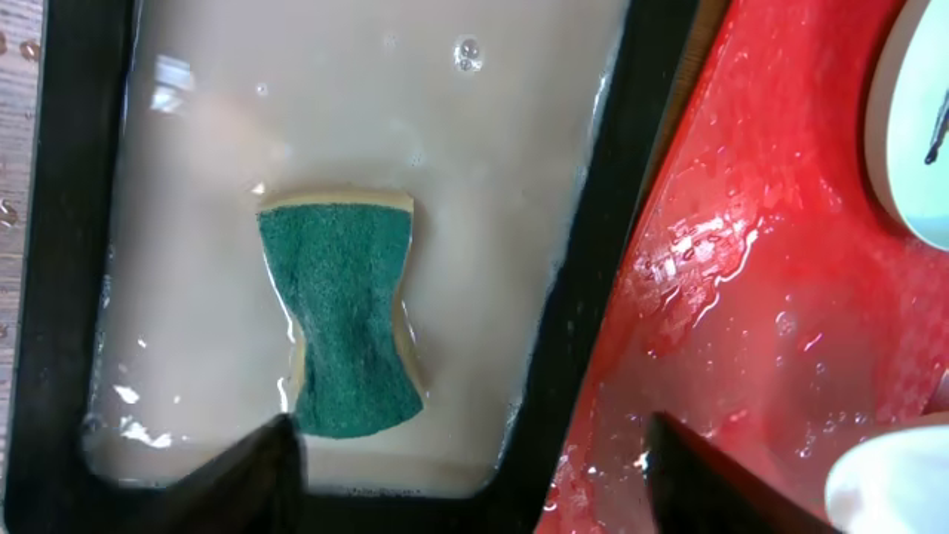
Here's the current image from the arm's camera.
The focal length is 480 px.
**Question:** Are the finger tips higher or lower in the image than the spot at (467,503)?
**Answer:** In the image, the finger tips appear higher than the spot at (467,503).

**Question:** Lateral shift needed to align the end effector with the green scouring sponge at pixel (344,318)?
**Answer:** To line the gripper up with the green scouring sponge at pixel (344,318), it needs to move 47 mm left.

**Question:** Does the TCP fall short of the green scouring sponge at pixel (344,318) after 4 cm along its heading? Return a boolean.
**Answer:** true

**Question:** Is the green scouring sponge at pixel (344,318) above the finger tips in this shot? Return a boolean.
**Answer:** True.

